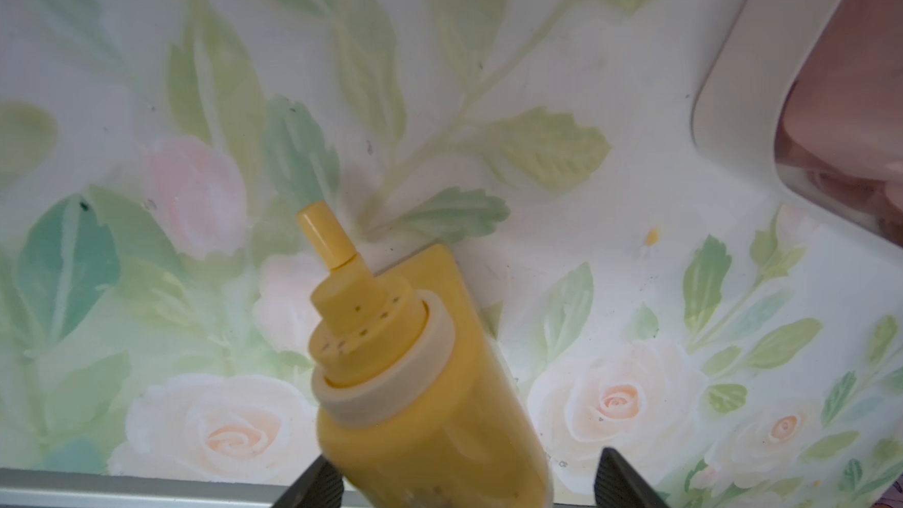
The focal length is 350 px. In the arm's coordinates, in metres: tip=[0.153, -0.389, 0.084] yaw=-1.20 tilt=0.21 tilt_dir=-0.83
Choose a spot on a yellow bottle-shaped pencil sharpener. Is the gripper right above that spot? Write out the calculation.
Yellow bottle-shaped pencil sharpener: pixel (427, 434)
Spot straight below the gripper: (473, 471)
Offset right in the image ≈ -0.013 m
Offset up in the image ≈ 0.028 m
Image right, in the arm's axes = (cos(yaw), sin(yaw)) = (cos(-1.20), sin(-1.20)) = (0.362, -0.932)
Image up, in the arm's axes = (-sin(yaw), cos(yaw)) = (0.932, 0.362)
Move = offset right * image right + offset up * image up = -0.013 * (0.362, -0.932) + 0.028 * (0.932, 0.362) = (0.021, 0.022) m
New position = tip + move = (0.153, -0.389) + (0.021, 0.022) = (0.174, -0.367) m
Length of the move = sqrt(0.021^2 + 0.022^2) = 0.030 m
Lined up (within 0.02 m)? 0.030 >= 0.02, so no
